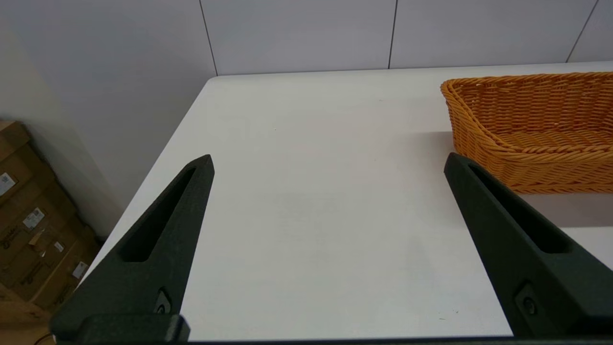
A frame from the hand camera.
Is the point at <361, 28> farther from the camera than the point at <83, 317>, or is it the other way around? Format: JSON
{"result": "point at <361, 28>"}
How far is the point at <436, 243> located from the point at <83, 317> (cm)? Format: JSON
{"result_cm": 33.8}
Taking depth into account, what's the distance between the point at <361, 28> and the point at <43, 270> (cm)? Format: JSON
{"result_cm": 105.4}
